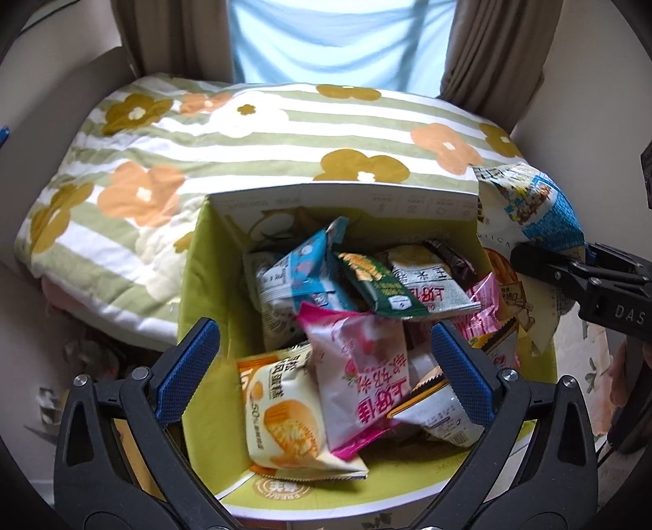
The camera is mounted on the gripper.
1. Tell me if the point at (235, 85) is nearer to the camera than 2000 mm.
yes
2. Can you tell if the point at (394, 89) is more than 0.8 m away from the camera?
yes
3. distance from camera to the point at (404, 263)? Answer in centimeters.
Maybe 25.1 cm.
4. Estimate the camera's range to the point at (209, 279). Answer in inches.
8.0 in or so.
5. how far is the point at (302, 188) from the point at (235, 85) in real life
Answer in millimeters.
roughly 1112 mm
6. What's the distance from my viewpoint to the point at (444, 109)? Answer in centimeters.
About 97.3 cm.
